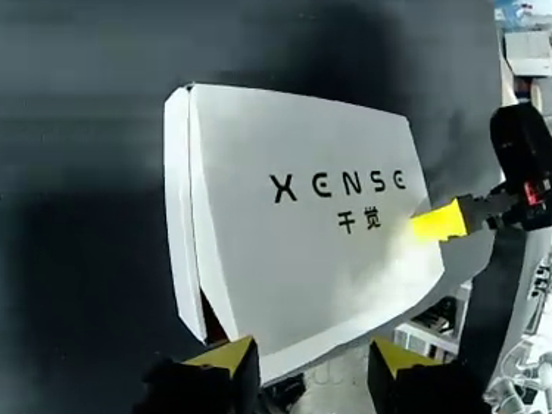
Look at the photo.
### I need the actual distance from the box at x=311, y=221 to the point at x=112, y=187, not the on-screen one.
~11.9 centimetres.

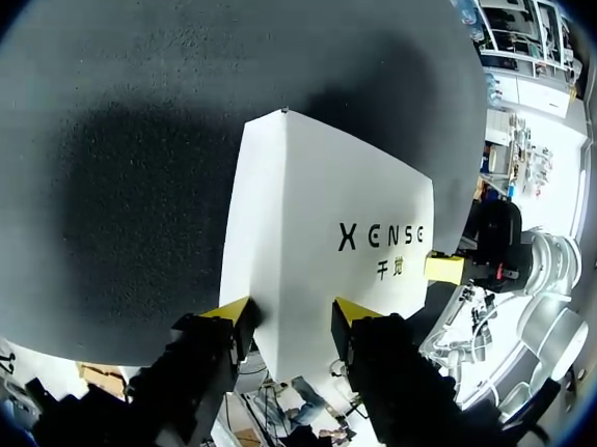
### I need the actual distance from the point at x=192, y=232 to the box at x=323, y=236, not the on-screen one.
~8.3 centimetres.

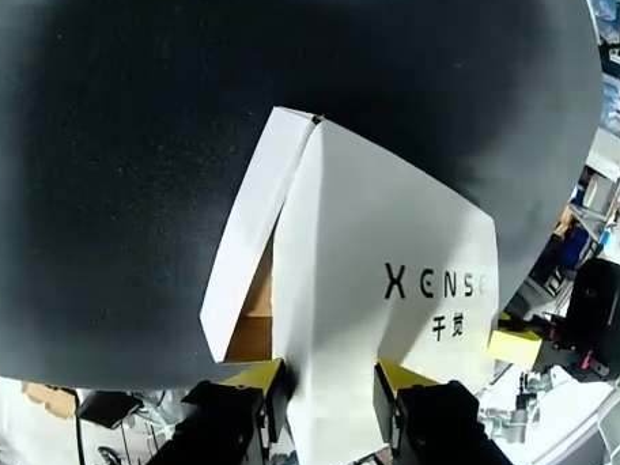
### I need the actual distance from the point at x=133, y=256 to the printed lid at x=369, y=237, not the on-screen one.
~12.6 centimetres.

